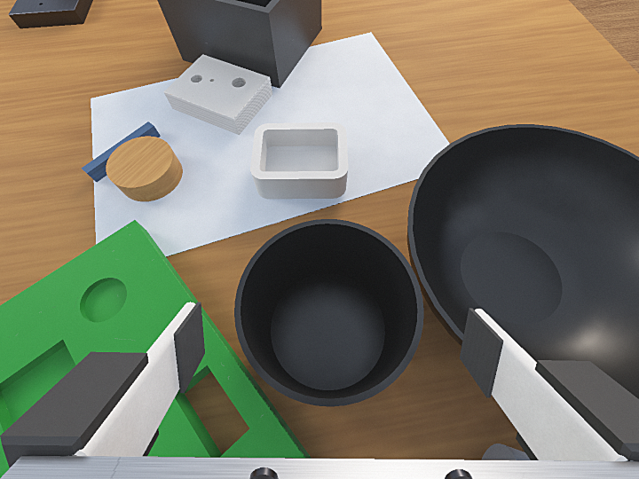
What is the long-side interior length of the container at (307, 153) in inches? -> 2.6
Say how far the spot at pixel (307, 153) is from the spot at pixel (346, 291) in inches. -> 5.3
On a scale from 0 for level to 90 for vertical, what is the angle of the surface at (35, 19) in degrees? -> 90
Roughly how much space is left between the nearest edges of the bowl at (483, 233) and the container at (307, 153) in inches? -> 2.4
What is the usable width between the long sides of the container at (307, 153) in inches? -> 1.8
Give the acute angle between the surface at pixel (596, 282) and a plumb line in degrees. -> 53
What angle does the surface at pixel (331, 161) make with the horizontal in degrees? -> 0
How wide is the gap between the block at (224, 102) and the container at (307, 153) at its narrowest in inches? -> 1.3
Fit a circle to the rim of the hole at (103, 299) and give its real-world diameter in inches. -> 1.3
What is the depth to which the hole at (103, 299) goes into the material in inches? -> 0.2
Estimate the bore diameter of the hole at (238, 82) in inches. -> 0.6
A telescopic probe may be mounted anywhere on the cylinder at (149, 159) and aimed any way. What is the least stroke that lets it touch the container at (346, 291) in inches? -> 5.4
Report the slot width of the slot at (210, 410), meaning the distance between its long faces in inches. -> 1.0
